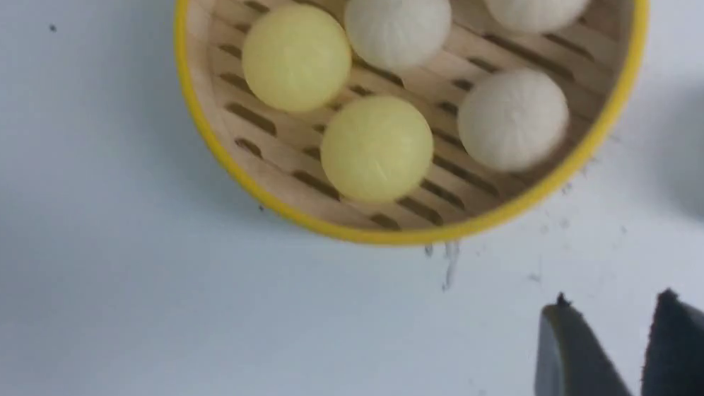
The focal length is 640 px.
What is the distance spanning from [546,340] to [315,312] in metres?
0.274

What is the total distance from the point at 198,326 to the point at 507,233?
0.607ft

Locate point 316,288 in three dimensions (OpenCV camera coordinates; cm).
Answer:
(-2.0, 5.2, 36.5)

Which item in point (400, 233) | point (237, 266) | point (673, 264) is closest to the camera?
point (400, 233)

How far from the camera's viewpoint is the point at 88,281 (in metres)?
0.392

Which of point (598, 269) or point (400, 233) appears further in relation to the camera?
point (598, 269)

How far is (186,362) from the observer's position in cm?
37.7

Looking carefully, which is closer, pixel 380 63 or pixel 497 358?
pixel 380 63

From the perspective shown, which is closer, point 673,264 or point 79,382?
point 673,264

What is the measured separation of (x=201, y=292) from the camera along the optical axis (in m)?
0.378

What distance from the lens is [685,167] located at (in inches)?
13.06

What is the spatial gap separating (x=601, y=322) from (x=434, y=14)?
0.181m

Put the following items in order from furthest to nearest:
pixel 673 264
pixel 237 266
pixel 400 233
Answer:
pixel 237 266
pixel 673 264
pixel 400 233

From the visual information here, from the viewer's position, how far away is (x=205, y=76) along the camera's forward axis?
33.7 centimetres

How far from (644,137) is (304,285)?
7.88 inches

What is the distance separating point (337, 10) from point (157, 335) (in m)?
0.214

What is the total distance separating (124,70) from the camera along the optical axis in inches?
15.53

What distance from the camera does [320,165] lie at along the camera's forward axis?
1.116 feet

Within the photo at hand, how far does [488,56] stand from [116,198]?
0.765 feet

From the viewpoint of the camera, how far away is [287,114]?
1.124 feet

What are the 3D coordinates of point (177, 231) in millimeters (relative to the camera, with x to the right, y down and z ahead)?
(-104, 20, 383)

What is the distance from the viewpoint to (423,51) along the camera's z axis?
1.016 ft

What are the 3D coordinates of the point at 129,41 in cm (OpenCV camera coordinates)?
(-13.6, -9.6, 39.4)
